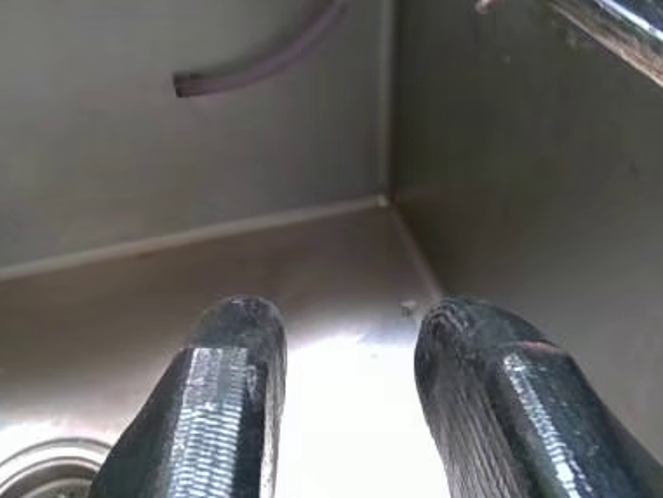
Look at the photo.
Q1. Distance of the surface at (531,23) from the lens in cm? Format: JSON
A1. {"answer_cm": 28.8}

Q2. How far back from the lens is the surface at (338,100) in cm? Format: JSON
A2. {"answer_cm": 47.3}

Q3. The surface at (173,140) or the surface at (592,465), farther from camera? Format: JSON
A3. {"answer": "surface at (173,140)"}

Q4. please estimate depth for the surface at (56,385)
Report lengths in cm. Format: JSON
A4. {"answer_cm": 42.7}

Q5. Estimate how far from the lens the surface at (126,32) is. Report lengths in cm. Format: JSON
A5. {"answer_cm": 40.9}

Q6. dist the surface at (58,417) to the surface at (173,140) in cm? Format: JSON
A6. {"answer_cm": 18.9}

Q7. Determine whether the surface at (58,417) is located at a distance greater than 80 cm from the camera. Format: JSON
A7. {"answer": false}

